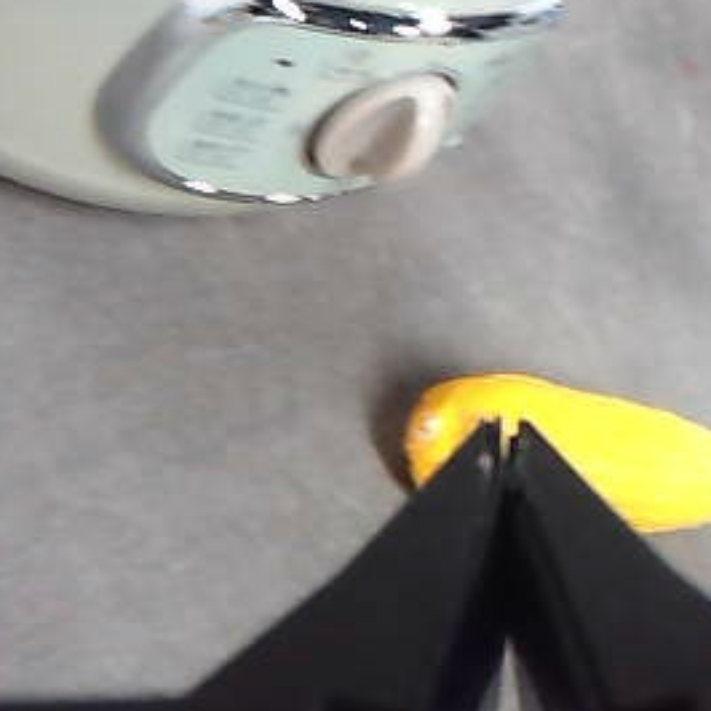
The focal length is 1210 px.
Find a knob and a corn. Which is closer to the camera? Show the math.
Knob: pixel (380, 134), depth ≈ 30.4 cm
Corn: pixel (653, 463), depth ≈ 38.2 cm
Depths: 30.4 < 38.2
Closer: knob
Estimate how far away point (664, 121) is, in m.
0.549
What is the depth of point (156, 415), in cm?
32.8
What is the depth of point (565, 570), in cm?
9.5
